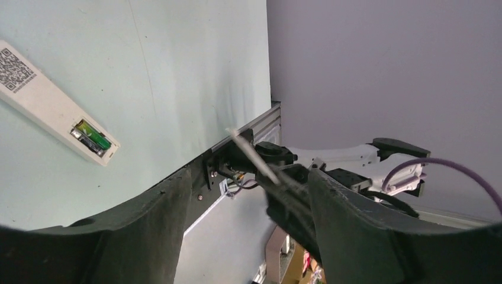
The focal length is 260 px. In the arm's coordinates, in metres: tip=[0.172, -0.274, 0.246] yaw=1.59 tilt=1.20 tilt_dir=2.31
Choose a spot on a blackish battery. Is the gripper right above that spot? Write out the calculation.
Blackish battery: at (77, 134)
Spot straight below the gripper: (43, 139)
Offset right in the picture ≈ 0.023 m
Offset up in the picture ≈ 0.003 m
Picture right, in the arm's axes = (cos(yaw), sin(yaw)) = (cos(1.59), sin(1.59)) = (-0.019, 1.000)
Picture up, in the arm's axes = (-sin(yaw), cos(yaw)) = (-1.000, -0.019)
Move = offset right * picture right + offset up * picture up = 0.023 * (-0.019, 1.000) + 0.003 * (-1.000, -0.019) = (-0.003, 0.023) m
Target = tip + move = (0.172, -0.274) + (-0.003, 0.023) = (0.169, -0.251) m
Distance to move = sqrt((-0.003)^2 + 0.023^2) = 0.023 m
Lined up (within 0.02 m)? 0.023 >= 0.02, so no
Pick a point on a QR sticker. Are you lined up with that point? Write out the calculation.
QR sticker: at (16, 73)
Spot straight below the gripper: (43, 139)
Offset right in the picture ≈ -0.020 m
Offset up in the picture ≈ 0.063 m
Picture right, in the arm's axes = (cos(yaw), sin(yaw)) = (cos(1.59), sin(1.59)) = (-0.019, 1.000)
Picture up, in the arm's axes = (-sin(yaw), cos(yaw)) = (-1.000, -0.019)
Move = offset right * picture right + offset up * picture up = -0.020 * (-0.019, 1.000) + 0.063 * (-1.000, -0.019) = (-0.063, -0.021) m
Target = tip + move = (0.172, -0.274) + (-0.063, -0.021) = (0.109, -0.295) m
Distance to move = sqrt((-0.063)^2 + (-0.021)^2) = 0.066 m
Lined up (within 0.02 m)? 0.066 >= 0.02, so no
